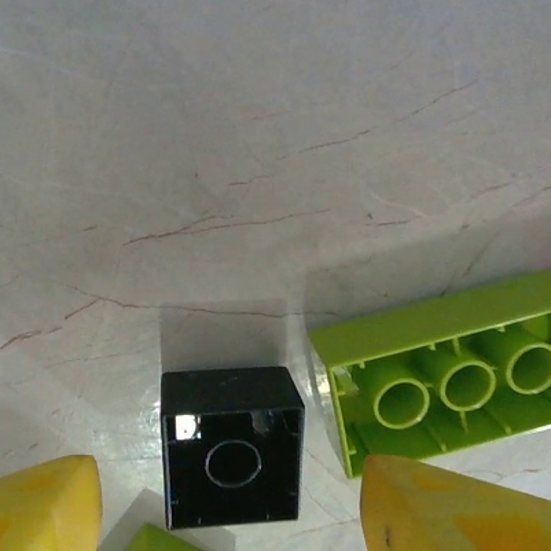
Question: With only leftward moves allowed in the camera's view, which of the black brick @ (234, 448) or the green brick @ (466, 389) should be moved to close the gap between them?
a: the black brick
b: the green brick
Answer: b

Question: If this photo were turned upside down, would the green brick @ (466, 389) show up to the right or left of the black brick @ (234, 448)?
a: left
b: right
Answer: a

